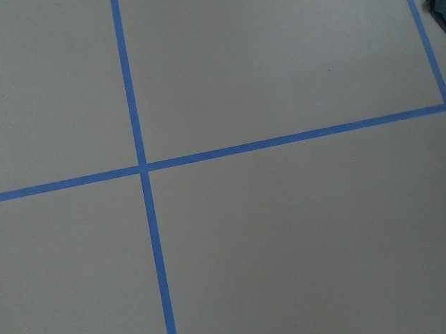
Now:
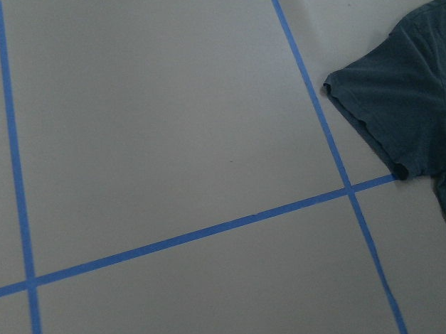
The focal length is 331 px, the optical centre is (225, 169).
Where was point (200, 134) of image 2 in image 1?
[300, 42]
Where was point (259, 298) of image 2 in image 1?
[355, 200]
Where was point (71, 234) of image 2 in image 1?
[178, 127]
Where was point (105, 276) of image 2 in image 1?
[210, 168]
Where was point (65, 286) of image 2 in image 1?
[173, 173]
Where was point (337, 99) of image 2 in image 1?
[440, 15]
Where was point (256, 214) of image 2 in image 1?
[354, 123]
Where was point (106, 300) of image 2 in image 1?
[211, 189]
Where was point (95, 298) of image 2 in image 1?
[201, 186]
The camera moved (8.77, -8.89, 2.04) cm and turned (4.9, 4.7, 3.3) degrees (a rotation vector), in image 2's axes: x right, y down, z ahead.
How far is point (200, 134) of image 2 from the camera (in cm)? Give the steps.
Same point in image 1: (300, 42)
Lens distortion: small
Corrected for the turn = (300, 42) rotated by (-4.9, -4.7, -3.3) degrees = (264, 72)
Shift in x = 264 - 200 = 64 px
Pixels from centre = 264 - 225 = 39 px
Depth = (focal length × move right - pixels from centre × move ahead) / shift = (331 × 8.77 - 39 × 2.04) / 64 = (2902.87 - 79.56) / 64 = 2823.31 / 64 = 44.1 cm
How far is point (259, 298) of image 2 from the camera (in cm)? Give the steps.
Same point in image 1: (355, 200)
Lens distortion: small
Corrected for the turn = (355, 200) rotated by (-4.9, -4.7, -3.3) degrees = (328, 221)
Shift in y = 221 - 298 = -77 px
Pixels from centre = 221 - 169 = 52 px
Depth = (focal length × move down - pixels from centre × move ahead) / shift = (331 × (-8.89) - 52 × 2.04) / (-77) = (-2942.59 - 106.08) / (-77) = -3048.67 / (-77) = 39.6 cm
